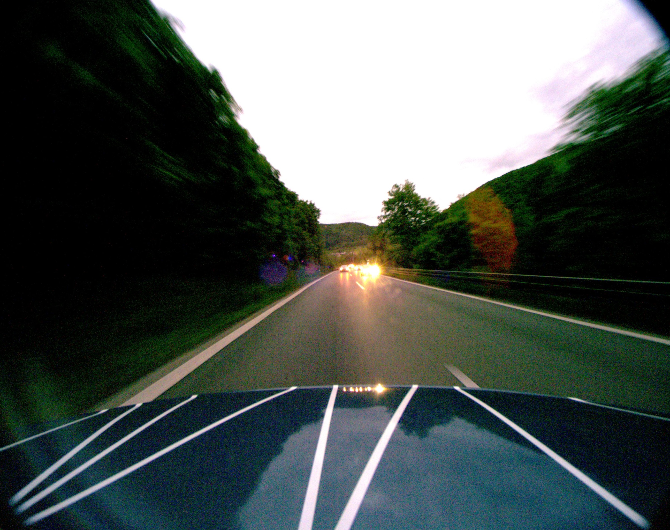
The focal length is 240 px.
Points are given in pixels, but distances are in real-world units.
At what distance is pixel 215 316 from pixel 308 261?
45.3 metres

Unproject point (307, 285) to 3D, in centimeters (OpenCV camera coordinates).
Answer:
(-248, 153, 2055)

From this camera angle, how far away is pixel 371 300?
1098 cm

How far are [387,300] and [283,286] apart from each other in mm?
10153

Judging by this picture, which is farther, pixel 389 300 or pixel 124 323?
pixel 389 300

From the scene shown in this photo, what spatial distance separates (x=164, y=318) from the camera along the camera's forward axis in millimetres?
6796

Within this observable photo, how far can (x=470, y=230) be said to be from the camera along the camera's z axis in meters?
21.8

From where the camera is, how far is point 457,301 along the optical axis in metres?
9.96

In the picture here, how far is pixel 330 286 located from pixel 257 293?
6.20m

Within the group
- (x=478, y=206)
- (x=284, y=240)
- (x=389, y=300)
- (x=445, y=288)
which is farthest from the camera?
(x=478, y=206)

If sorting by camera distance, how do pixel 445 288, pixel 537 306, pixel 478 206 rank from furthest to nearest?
1. pixel 478 206
2. pixel 445 288
3. pixel 537 306

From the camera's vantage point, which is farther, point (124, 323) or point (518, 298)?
point (518, 298)

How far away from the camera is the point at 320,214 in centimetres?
6783

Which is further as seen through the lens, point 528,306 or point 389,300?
point 389,300

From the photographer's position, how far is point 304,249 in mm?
50300

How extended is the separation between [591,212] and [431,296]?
12760 millimetres

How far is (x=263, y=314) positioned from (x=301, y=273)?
981 inches

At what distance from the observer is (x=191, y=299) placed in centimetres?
875

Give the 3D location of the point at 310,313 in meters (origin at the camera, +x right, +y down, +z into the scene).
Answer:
(-0.91, 1.60, 8.19)

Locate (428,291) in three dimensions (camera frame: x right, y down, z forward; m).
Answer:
(5.32, 1.35, 13.62)

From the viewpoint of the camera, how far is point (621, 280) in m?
14.7

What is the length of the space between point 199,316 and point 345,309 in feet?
15.7

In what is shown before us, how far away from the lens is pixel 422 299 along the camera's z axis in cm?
1068
